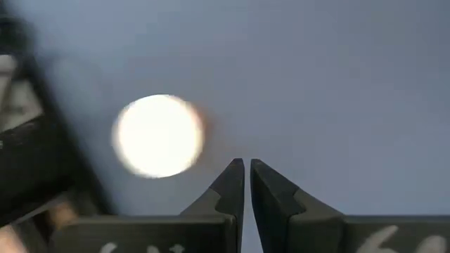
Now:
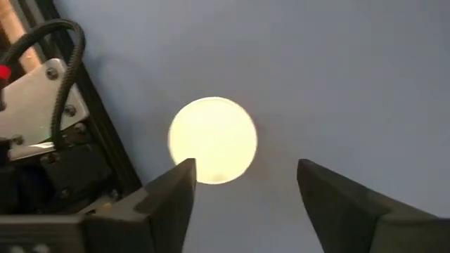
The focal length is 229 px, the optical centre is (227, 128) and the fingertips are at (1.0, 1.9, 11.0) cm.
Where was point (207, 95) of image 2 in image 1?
[156, 92]
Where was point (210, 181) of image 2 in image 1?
[154, 174]
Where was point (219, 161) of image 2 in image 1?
[161, 156]
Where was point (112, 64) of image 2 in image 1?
[65, 62]
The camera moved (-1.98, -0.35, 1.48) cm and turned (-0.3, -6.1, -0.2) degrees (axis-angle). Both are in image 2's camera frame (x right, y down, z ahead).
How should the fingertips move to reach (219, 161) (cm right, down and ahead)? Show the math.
Match in image 1: (161, 156)
Lens distortion: small
Corrected for the turn = (161, 156) rotated by (0.3, 6.1, 0.2) degrees = (187, 154)
Disparity in x = 187 - 219 = -32 px
Pixels from centre = 187 - 227 = -40 px
Depth = (focal length × move right - pixels from centre × move ahead) / disparity = (229 × (-1.98) - (-40) × 1.48) / (-32) = (-453.42 - (-59.2)) / (-32) = -394.22 / (-32) = 12.3 cm
Right of the camera = (x - centre x) × depth / focal length = (219 - 227) × 12.3 / 229 = -0.4 cm
Down from the camera = (y - centre y) × depth / focal length = (161 - 128) × 12.3 / 229 = 1.8 cm
Offset = (right, down, depth) - fingertips = (-0.4, 1.8, 12.3) - (1.0, 1.9, 11.0) = (-1.4, -0.1, 1.3) cm
If I closed now, would that point be between the fingertips? maybe
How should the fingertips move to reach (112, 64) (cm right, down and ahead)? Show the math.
Match in image 1: (65, 62)
Lens distortion: small, but there's too little parallax to triangulate reliably
Depth ≈ 18.8 cm
Right of the camera ≈ -9.5 cm
Down from the camera ≈ -5.4 cm
Offset = (right, down, depth) - fingertips = (-9.5, -5.4, 18.8) - (1.0, 1.9, 11.0) = (-10.5, -7.3, 7.8) cm
If I closed now, would that point be between the fingertips? no
